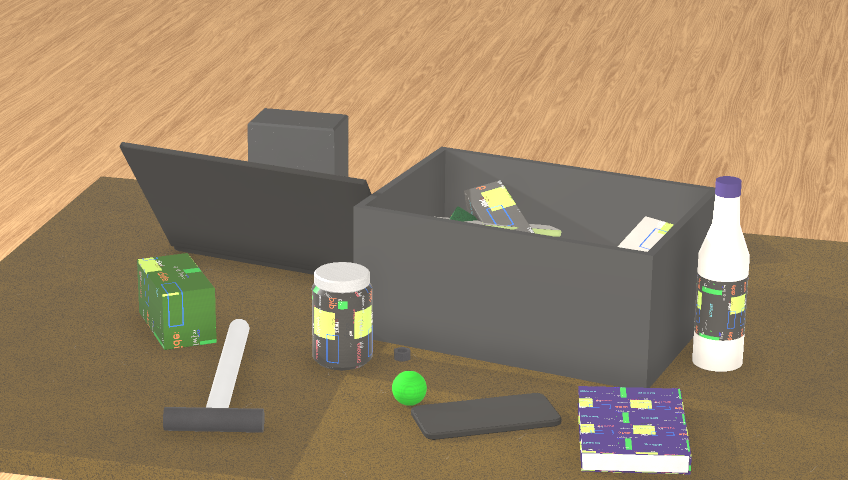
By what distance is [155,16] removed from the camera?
21.535 ft

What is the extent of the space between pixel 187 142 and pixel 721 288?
10.105 ft

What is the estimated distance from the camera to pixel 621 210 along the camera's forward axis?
2664 millimetres

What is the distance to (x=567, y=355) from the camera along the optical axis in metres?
2.48

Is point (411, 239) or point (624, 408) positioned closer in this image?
point (624, 408)

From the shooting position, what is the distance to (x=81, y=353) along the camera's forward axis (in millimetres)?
2537

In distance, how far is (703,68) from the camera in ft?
19.89

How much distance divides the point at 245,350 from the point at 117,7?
14.025ft

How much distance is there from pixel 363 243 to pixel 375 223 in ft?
0.11

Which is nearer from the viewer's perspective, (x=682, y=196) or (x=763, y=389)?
(x=763, y=389)

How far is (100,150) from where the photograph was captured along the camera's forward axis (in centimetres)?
531.0

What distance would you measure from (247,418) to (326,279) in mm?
220

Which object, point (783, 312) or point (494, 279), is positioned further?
point (783, 312)

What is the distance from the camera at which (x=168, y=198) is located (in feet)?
9.06

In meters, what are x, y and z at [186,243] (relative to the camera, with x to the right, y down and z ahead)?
(-0.322, 0.005, 2.841)

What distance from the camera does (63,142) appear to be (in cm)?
536.9

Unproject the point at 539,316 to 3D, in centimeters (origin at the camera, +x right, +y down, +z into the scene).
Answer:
(13.6, 9.0, 247.4)
